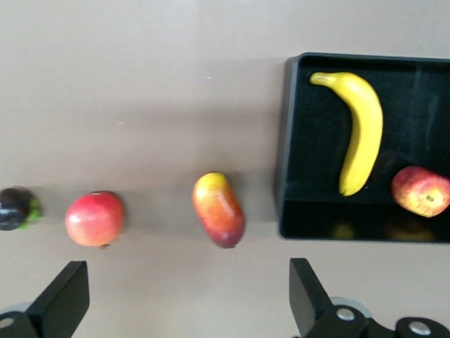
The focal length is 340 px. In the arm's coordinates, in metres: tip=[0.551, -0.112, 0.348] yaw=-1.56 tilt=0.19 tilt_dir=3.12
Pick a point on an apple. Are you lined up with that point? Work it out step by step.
Apple: at (423, 191)
Spot straight below the gripper: (206, 113)
Offset right in the image ≈ 0.302 m
Offset up in the image ≈ -0.104 m
Image right, in the arm's axes = (cos(yaw), sin(yaw)) = (cos(-1.56), sin(-1.56)) = (0.011, -1.000)
Image up, in the arm's axes = (-sin(yaw), cos(yaw)) = (1.000, 0.011)
Move = offset right * image right + offset up * image up = 0.302 * (0.011, -1.000) + (-0.104) * (1.000, 0.011) = (-0.101, -0.303) m
Target = tip + move = (0.551, -0.112) + (-0.101, -0.303) = (0.450, -0.415) m
Distance to move = sqrt((-0.101)^2 + (-0.303)^2) = 0.319 m
Lined up (within 0.02 m)? 0.319 >= 0.02, so no
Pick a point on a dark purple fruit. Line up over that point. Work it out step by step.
Dark purple fruit: at (11, 208)
Spot straight below the gripper: (206, 113)
Offset right in the image ≈ -0.285 m
Offset up in the image ≈ -0.125 m
Image right, in the arm's axes = (cos(yaw), sin(yaw)) = (cos(-1.56), sin(-1.56)) = (0.011, -1.000)
Image up, in the arm's axes = (-sin(yaw), cos(yaw)) = (1.000, 0.011)
Move = offset right * image right + offset up * image up = -0.285 * (0.011, -1.000) + (-0.125) * (1.000, 0.011) = (-0.128, 0.284) m
Target = tip + move = (0.551, -0.112) + (-0.128, 0.284) = (0.423, 0.172) m
Distance to move = sqrt((-0.128)^2 + 0.284^2) = 0.312 m
Lined up already (within 0.02 m)? 0.312 >= 0.02, so no
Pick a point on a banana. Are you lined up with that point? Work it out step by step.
Banana: at (361, 133)
Spot straight below the gripper: (206, 113)
Offset right in the image ≈ 0.222 m
Offset up in the image ≈ -0.028 m
Image right, in the arm's axes = (cos(yaw), sin(yaw)) = (cos(-1.56), sin(-1.56)) = (0.011, -1.000)
Image up, in the arm's axes = (-sin(yaw), cos(yaw)) = (1.000, 0.011)
Move = offset right * image right + offset up * image up = 0.222 * (0.011, -1.000) + (-0.028) * (1.000, 0.011) = (-0.026, -0.222) m
Target = tip + move = (0.551, -0.112) + (-0.026, -0.222) = (0.525, -0.334) m
Distance to move = sqrt((-0.026)^2 + (-0.222)^2) = 0.224 m
Lined up (within 0.02 m)? 0.224 >= 0.02, so no
